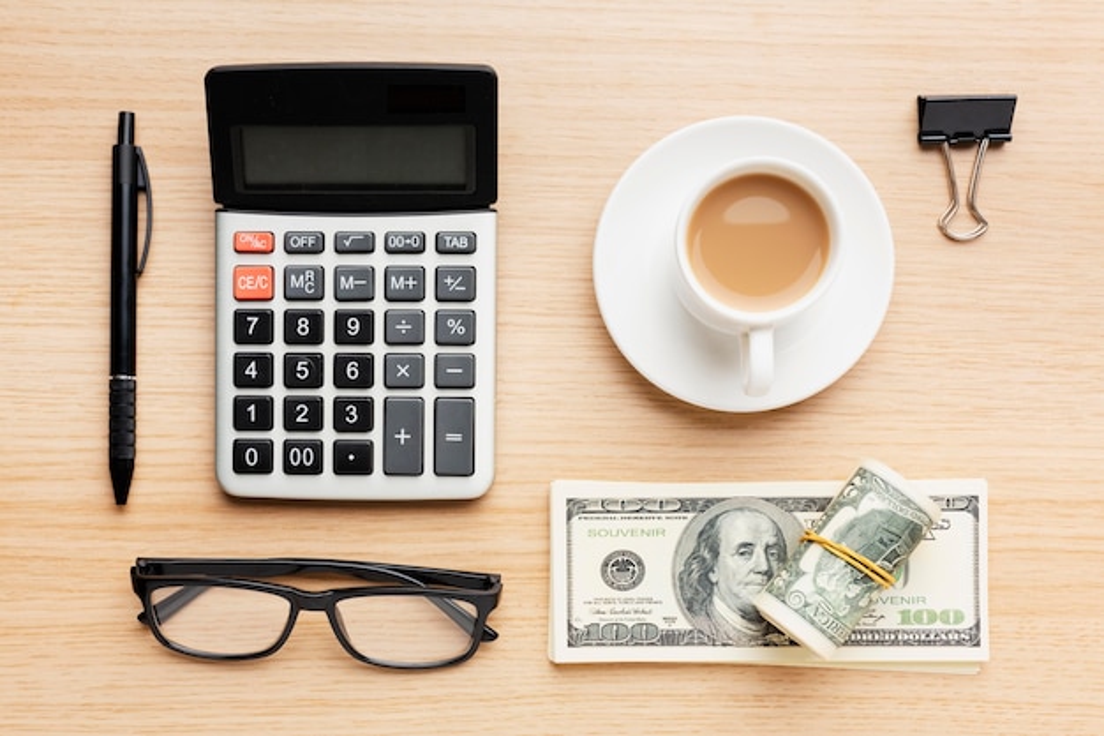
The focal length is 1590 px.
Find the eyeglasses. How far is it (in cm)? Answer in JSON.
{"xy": [353, 615], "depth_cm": 58.1}
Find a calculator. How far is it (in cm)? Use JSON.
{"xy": [353, 279], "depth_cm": 56.7}
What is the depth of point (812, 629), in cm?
55.4
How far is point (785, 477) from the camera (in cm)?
58.1
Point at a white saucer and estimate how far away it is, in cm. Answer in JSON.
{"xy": [655, 265], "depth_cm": 56.9}
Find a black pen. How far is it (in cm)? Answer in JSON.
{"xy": [126, 300], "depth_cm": 57.7}
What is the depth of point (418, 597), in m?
0.578
